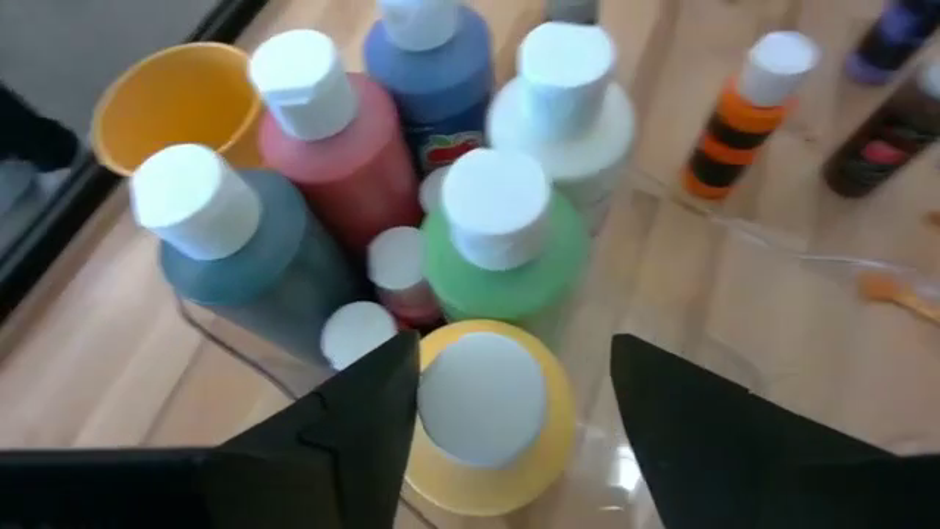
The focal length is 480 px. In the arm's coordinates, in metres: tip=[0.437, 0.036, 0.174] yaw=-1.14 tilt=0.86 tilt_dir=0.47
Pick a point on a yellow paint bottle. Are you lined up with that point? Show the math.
Yellow paint bottle: pixel (481, 404)
Where the gripper would land if it went straight down: (510, 454)
Gap right in the image ≈ -0.008 m
Gap up in the image ≈ -0.015 m, after correcting for the viewing angle (in raw pixels, the point is above the landing spot)
Image right, in the arm's axes = (cos(yaw), sin(yaw)) = (cos(-1.14), sin(-1.14)) = (0.418, -0.909)
Image up, in the arm's axes = (-sin(yaw), cos(yaw)) = (0.909, 0.418)
Move = gap right · image right + gap up · image up = -0.008 · (0.418, -0.909) + (-0.015) · (0.909, 0.418) = (-0.017, 0.001) m
New position = tip + move = (0.437, 0.036) + (-0.017, 0.001) = (0.420, 0.037) m
Length of the move = √((-0.017)² + 0.001²) = 0.017 m
Lined up (within 0.02 m)? 0.017 < 0.02, so yes
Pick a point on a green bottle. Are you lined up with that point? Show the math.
Green bottle: pixel (497, 241)
Where the gripper would land if it went straight down: (510, 454)
Gap right in the image ≈ -0.004 m
Gap up in the image ≈ 0.025 m
Image right, in the arm's axes = (cos(yaw), sin(yaw)) = (cos(-1.14), sin(-1.14)) = (0.418, -0.909)
Image up, in the arm's axes = (-sin(yaw), cos(yaw)) = (0.909, 0.418)
Move = gap right · image right + gap up · image up = -0.004 · (0.418, -0.909) + 0.025 · (0.909, 0.418) = (0.021, 0.014) m
New position = tip + move = (0.437, 0.036) + (0.021, 0.014) = (0.458, 0.050) m
Length of the move = √(0.021² + 0.014²) = 0.025 m
Lined up (within 0.02 m)? 0.025 ≥ 0.02, so no
